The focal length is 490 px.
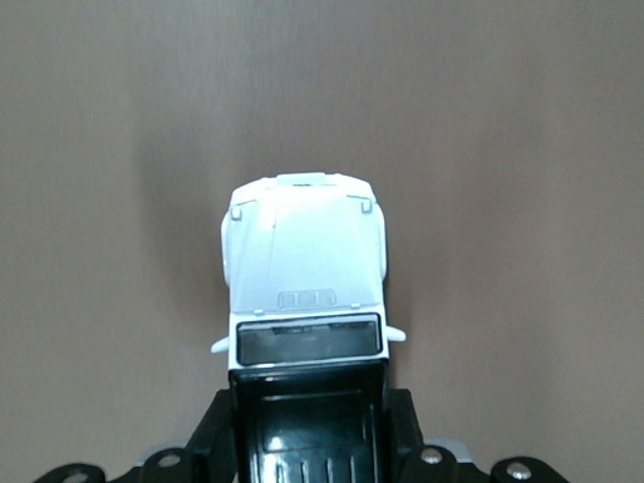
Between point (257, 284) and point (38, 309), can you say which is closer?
point (257, 284)

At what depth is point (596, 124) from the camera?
174 mm

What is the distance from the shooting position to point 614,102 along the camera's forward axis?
17.3 cm

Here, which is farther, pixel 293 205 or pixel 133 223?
pixel 133 223

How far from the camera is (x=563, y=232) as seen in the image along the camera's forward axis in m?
0.178

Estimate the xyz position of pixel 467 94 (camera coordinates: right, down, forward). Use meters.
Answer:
(0.052, -0.053, 0.171)

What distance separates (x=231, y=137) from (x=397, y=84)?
0.201ft

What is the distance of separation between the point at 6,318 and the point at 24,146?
0.060 m

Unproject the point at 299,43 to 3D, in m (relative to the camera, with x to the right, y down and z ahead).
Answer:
(-0.008, -0.069, 0.167)

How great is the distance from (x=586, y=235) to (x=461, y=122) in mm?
65

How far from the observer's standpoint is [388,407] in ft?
0.464

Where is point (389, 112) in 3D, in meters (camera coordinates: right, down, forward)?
(0.024, -0.046, 0.171)

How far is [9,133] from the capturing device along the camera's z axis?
0.551 feet

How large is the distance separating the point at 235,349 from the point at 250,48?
101mm

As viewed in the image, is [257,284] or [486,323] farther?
[486,323]

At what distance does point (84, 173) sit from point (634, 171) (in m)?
0.200

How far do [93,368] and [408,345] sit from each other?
0.114m

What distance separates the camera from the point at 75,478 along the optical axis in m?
0.111

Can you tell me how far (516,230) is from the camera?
178 mm

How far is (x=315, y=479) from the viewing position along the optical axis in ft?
0.437

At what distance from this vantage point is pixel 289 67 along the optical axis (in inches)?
6.62
